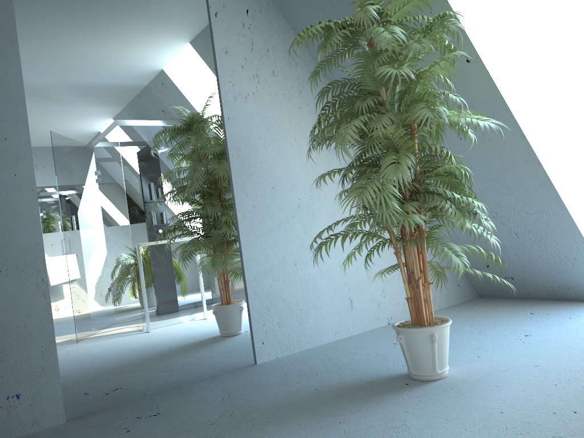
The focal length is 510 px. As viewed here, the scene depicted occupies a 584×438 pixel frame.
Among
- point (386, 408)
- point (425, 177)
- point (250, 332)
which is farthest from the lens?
point (250, 332)

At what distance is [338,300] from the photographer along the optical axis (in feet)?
11.5

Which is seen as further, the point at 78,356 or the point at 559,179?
the point at 559,179

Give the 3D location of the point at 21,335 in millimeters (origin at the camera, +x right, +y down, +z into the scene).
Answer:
(-1300, 557, 2429)

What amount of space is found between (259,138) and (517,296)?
2454 mm

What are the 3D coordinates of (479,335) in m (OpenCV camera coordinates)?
(1.15, 0.71, 3.09)

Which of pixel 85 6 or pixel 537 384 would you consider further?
pixel 85 6

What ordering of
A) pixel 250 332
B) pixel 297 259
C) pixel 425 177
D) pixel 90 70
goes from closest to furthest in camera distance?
pixel 425 177 < pixel 90 70 < pixel 250 332 < pixel 297 259

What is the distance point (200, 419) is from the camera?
228 centimetres

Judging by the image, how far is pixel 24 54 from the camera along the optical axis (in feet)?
8.42

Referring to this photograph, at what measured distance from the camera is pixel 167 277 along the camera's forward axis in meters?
2.87

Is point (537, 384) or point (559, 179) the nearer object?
point (537, 384)

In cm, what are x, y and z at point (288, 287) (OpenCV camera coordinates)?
(-2, 44, 330)

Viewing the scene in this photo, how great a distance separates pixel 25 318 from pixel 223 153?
1418mm

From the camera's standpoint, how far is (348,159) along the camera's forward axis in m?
3.68

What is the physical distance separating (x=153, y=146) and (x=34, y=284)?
3.17ft

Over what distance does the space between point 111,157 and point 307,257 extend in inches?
55.0

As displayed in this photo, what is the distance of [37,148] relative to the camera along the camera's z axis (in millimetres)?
2561

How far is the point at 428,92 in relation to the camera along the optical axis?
7.05 feet

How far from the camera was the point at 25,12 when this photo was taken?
2588 mm

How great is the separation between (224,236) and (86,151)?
92cm

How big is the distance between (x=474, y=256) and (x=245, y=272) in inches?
77.5

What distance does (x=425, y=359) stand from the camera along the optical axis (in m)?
2.36
